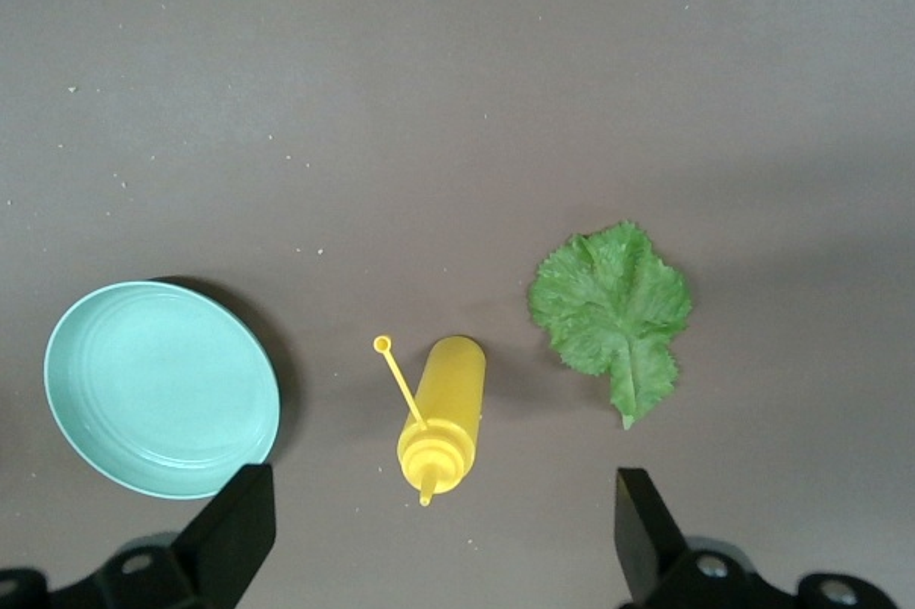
After rotating this photo by 180 degrees, is the yellow squeeze bottle at pixel x=440, y=435 to the left or right of the lettuce leaf?
right
If this photo were mirrored by mistake, on which side of the yellow squeeze bottle at pixel x=440, y=435 would the lettuce leaf appear, left or right?
left
In the picture, is moving to the mint-green plate at pixel x=162, y=394 from the centre a move away from or towards the right edge?
away from
